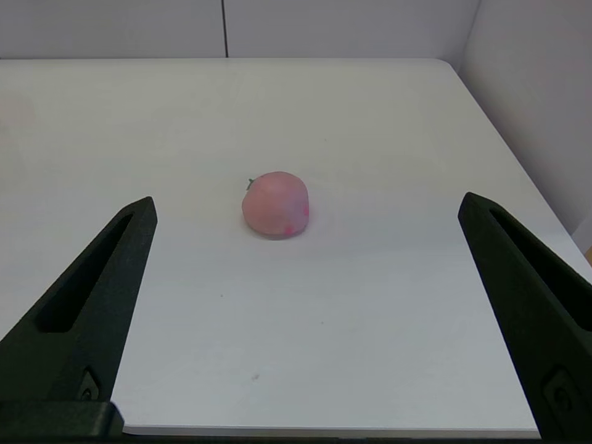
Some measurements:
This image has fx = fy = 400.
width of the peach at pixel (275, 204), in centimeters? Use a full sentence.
The true width of the peach at pixel (275, 204) is 6.1cm.
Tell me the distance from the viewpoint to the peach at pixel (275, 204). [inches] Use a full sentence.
The peach at pixel (275, 204) has a depth from the camera of 13.4in.
